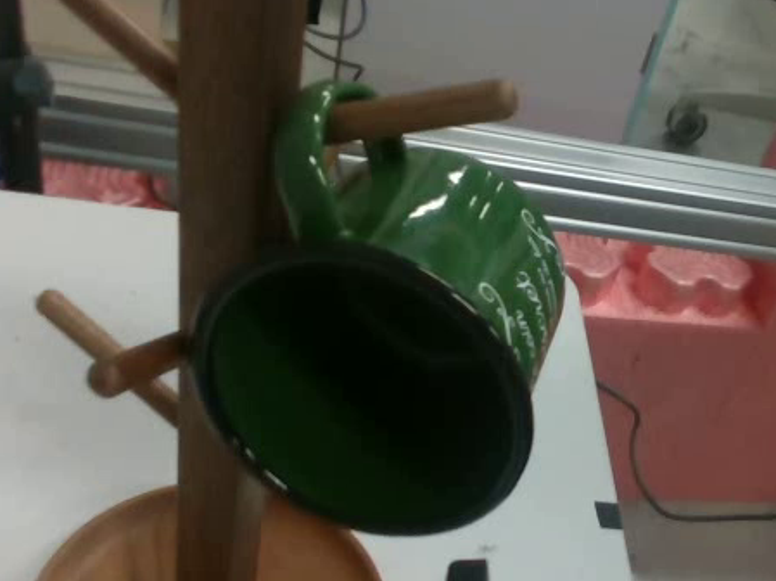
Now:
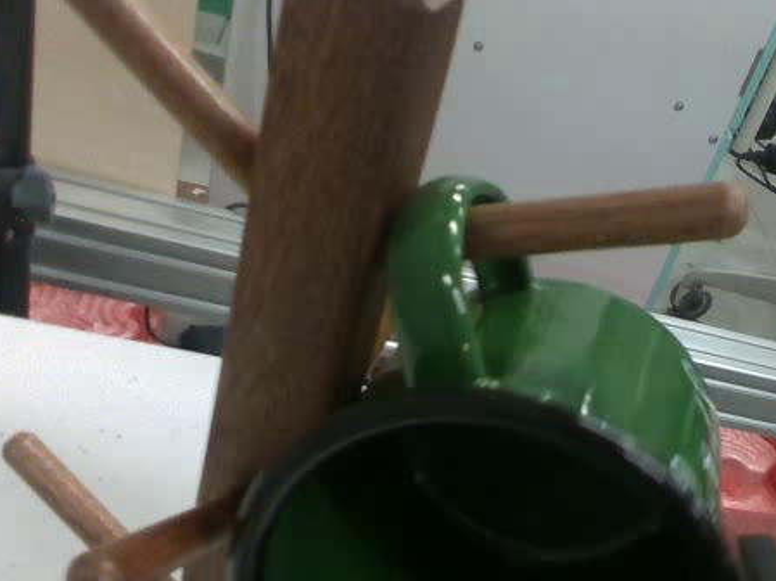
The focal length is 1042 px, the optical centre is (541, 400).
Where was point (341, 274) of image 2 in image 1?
[248, 160]
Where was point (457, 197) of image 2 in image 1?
[321, 100]
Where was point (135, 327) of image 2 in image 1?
[141, 192]
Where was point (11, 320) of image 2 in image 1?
[28, 197]
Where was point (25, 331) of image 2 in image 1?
[41, 205]
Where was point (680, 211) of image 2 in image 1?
[469, 103]
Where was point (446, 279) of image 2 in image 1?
[312, 160]
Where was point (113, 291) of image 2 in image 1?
[116, 161]
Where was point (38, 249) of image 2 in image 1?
[47, 128]
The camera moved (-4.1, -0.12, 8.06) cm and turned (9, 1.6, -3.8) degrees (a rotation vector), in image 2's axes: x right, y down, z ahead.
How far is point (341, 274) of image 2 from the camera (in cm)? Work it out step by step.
Same point in image 1: (248, 160)
Lens distortion: small
With the camera's turn undone = (248, 160) rotated by (-9, -1.6, 3.8) degrees = (235, 307)
Shift in x = 235 - 341 = -106 px
Pixels from centre = 235 - 541 = -306 px
Depth = (focal length * move right - pixels from centre * move ahead) / shift = (1042 * (-4.1) - (-306) * 8.06) / (-106) = (-4272.2 - (-2466.36)) / (-106) = -1805.84 / (-106) = 17.0 cm
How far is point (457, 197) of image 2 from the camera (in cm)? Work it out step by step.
Same point in image 1: (321, 100)
Lens distortion: small
With the camera's turn undone = (321, 100) rotated by (-9, -1.6, 3.8) degrees = (313, 255)
Shift in x = 313 - 457 = -144 px
Pixels from centre = 313 - 541 = -228 px
Depth = (focal length * move right - pixels from centre * move ahead) / shift = (1042 * (-4.1) - (-228) * 8.06) / (-144) = (-4272.2 - (-1837.68)) / (-144) = -2434.52 / (-144) = 16.9 cm
